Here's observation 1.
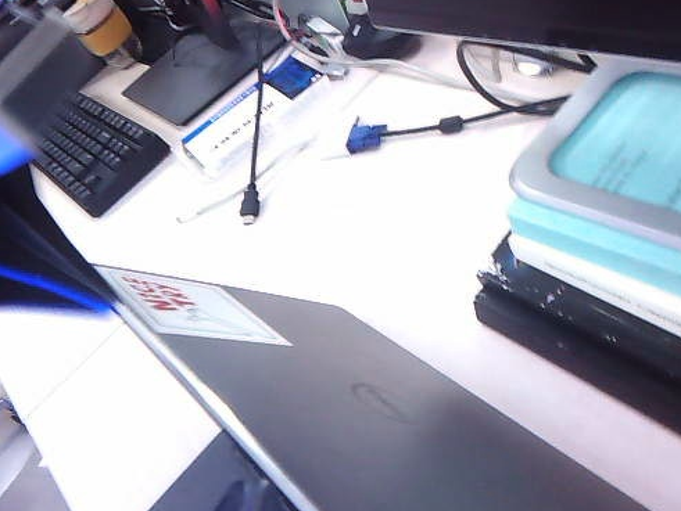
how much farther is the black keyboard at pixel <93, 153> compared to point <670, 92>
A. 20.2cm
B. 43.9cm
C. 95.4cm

B. 43.9cm

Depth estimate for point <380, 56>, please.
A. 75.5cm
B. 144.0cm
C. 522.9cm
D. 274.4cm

A. 75.5cm

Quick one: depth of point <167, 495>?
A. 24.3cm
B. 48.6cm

B. 48.6cm

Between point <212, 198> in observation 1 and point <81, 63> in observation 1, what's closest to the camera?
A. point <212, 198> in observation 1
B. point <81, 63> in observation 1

B. point <81, 63> in observation 1

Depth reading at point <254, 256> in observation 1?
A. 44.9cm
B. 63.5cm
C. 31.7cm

B. 63.5cm

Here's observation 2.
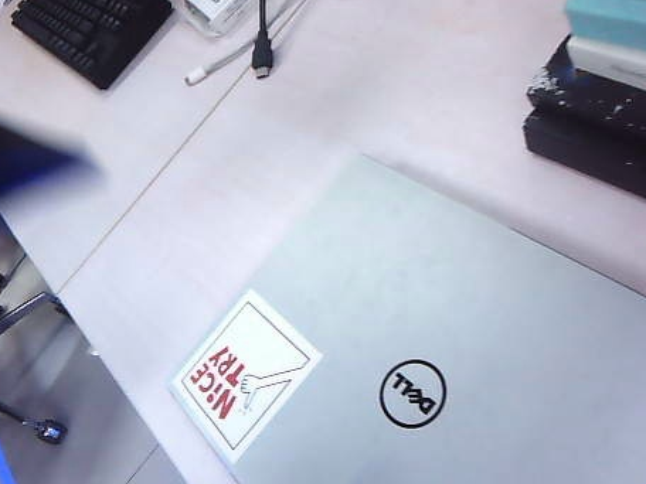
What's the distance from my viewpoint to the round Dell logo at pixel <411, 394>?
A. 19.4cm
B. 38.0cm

B. 38.0cm

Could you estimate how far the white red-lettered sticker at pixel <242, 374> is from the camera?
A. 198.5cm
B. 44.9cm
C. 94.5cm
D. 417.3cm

B. 44.9cm

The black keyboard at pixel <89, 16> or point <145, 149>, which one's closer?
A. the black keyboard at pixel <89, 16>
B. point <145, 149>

B. point <145, 149>

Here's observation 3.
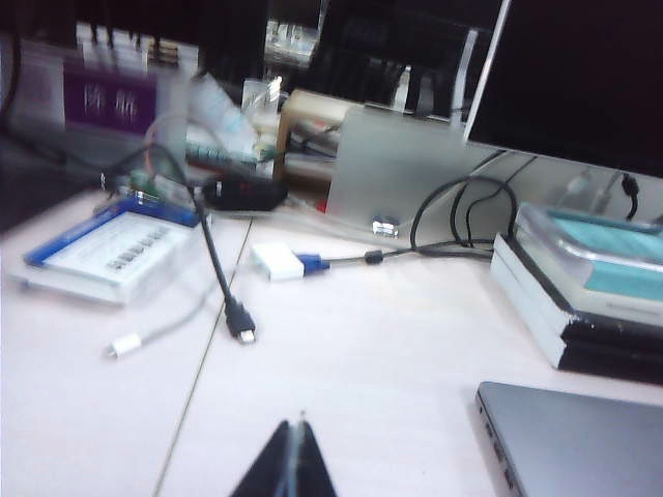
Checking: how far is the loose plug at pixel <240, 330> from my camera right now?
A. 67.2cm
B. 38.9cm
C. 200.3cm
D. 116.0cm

B. 38.9cm

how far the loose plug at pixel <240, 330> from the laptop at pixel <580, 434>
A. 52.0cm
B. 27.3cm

B. 27.3cm

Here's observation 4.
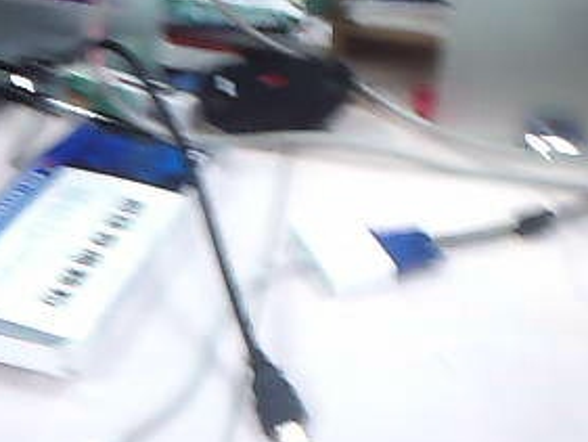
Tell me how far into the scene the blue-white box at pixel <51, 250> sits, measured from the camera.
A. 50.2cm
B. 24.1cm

A. 50.2cm

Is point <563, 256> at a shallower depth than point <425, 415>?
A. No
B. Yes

A. No

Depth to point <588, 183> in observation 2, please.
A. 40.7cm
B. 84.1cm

A. 40.7cm

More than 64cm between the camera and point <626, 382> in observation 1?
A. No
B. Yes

A. No

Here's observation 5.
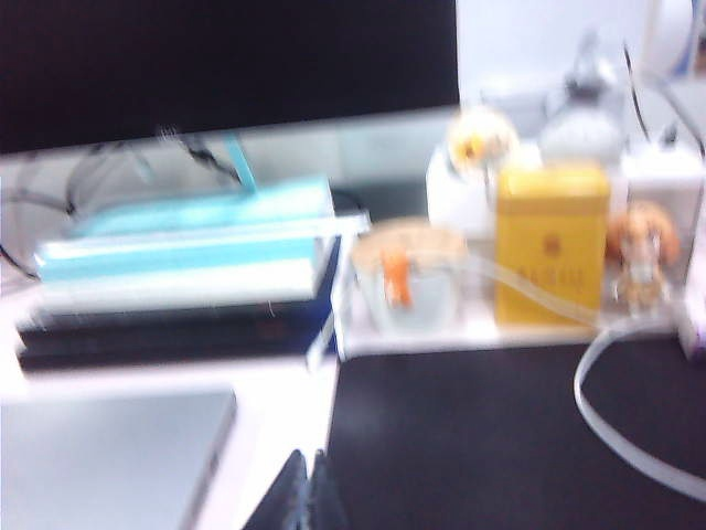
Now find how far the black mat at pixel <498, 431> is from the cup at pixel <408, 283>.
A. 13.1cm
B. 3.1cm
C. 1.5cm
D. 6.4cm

A. 13.1cm

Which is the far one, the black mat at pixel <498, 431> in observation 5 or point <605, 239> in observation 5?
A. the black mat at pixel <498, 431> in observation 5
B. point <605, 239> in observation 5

B. point <605, 239> in observation 5

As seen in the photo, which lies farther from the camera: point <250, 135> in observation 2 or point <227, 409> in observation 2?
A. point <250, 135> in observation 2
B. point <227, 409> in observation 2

A. point <250, 135> in observation 2

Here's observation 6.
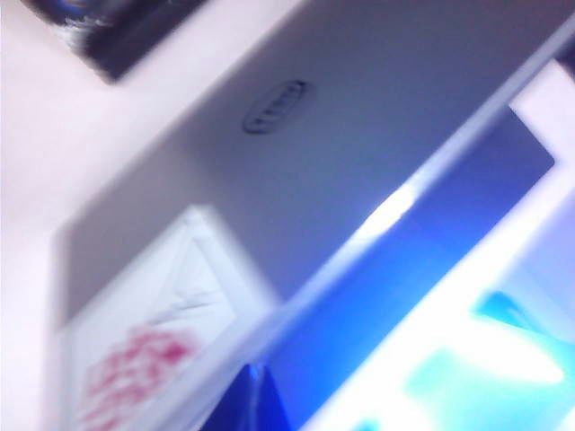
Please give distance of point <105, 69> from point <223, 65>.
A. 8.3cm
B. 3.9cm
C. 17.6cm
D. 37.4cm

A. 8.3cm

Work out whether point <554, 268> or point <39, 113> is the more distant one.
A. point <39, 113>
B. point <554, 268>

B. point <554, 268>

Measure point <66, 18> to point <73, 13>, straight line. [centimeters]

0.5cm

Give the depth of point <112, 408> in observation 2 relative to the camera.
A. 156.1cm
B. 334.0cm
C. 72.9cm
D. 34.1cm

A. 156.1cm

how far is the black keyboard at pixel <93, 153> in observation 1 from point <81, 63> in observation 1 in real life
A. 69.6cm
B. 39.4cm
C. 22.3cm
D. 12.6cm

A. 69.6cm

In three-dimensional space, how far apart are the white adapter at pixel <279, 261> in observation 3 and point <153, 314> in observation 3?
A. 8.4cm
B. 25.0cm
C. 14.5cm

C. 14.5cm

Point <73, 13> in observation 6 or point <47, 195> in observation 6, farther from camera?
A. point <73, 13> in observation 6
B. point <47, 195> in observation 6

B. point <47, 195> in observation 6

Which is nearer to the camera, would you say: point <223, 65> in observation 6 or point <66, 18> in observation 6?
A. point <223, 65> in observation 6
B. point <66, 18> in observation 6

B. point <66, 18> in observation 6

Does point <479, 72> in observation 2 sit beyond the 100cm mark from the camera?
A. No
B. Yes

A. No

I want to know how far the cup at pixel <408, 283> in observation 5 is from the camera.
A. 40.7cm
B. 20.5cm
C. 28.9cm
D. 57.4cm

A. 40.7cm

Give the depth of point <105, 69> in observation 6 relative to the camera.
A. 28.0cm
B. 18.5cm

A. 28.0cm

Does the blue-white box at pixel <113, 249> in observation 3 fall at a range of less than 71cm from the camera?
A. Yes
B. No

A. Yes

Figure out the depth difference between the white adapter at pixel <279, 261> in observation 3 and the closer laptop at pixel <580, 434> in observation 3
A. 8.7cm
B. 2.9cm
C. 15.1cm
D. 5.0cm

C. 15.1cm

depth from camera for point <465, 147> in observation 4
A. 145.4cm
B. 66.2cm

B. 66.2cm

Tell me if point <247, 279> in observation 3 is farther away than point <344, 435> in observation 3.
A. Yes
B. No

A. Yes

